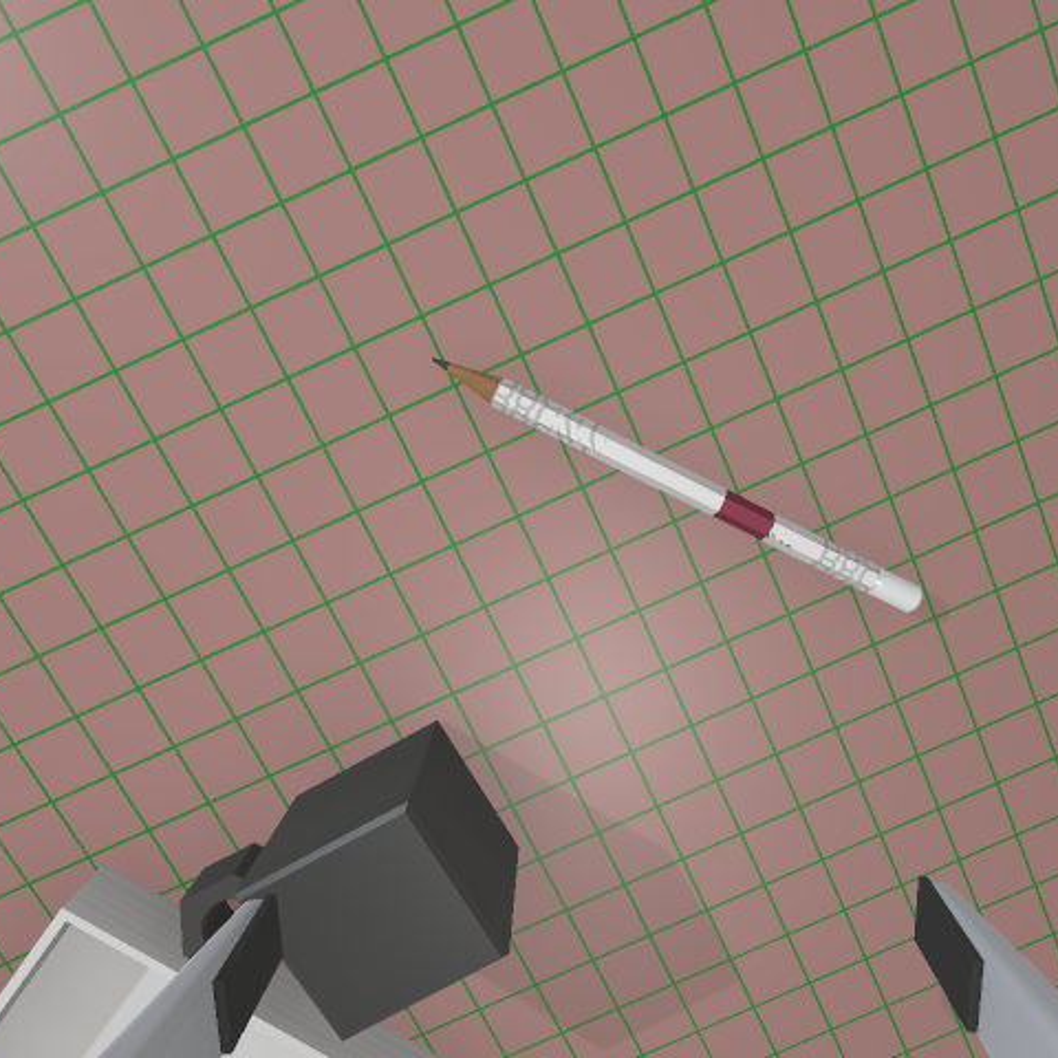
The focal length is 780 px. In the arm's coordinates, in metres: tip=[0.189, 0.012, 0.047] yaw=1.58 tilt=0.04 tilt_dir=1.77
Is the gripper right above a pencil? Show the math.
Pencil: pixel (688, 486)
Where the gripper would land: (581, 670)
Offset right in the picture ≈ 0.026 m
Offset up in the picture ≈ 0.048 m
Picture right, in the arm's axes = (cos(yaw), sin(yaw)) = (cos(1.58), sin(1.58)) = (-0.009, 1.000)
Picture up, in the arm's axes = (-sin(yaw), cos(yaw)) = (-1.000, -0.009)
Move = offset right * picture right + offset up * picture up = 0.026 * (-0.009, 1.000) + 0.048 * (-1.000, -0.009) = (-0.048, 0.026) m
Goal = tip + move = (0.189, 0.012) + (-0.048, 0.026) = (0.141, 0.038) m
Distance to move = sqrt((-0.048)^2 + 0.026^2) = 0.055 m
Lined up (within 0.02 m)? 0.055 >= 0.02, so no
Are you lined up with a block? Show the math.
Block: pixel (389, 882)
Where the gripper would land: (581, 670)
Offset right in the picture ≈ -0.041 m
Offset up in the picture ≈ -0.029 m
Picture right, in the arm's axes = (cos(yaw), sin(yaw)) = (cos(1.58), sin(1.58)) = (-0.009, 1.000)
Picture up, in the arm's axes = (-sin(yaw), cos(yaw)) = (-1.000, -0.009)
Move = offset right * picture right + offset up * picture up = -0.041 * (-0.009, 1.000) + (-0.029) * (-1.000, -0.009) = (0.029, -0.041) m
Goal = tip + move = (0.189, 0.012) + (0.029, -0.041) = (0.218, -0.029) m
Distance to move = sqrt(0.029^2 + (-0.041)^2) = 0.050 m
Lined up (within 0.02 m)? 0.050 >= 0.02, so no
